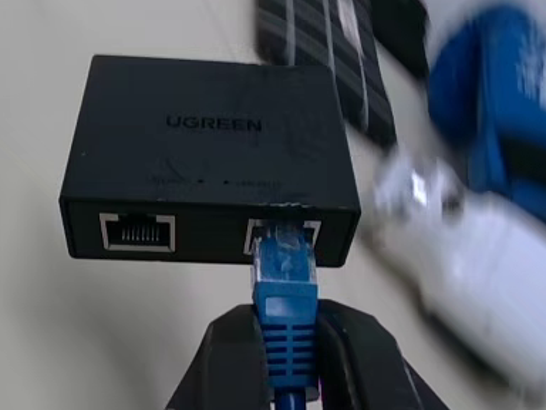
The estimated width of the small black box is 5.6 cm.
